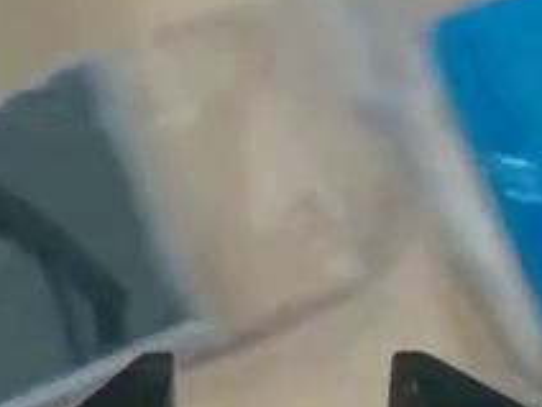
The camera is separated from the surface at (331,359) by 29.4 cm.
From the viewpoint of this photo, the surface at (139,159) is 33.1 cm away.
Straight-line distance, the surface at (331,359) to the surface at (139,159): 11.0 cm.
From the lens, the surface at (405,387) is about 10.2 cm away.
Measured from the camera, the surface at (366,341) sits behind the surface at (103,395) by 20.3 cm.
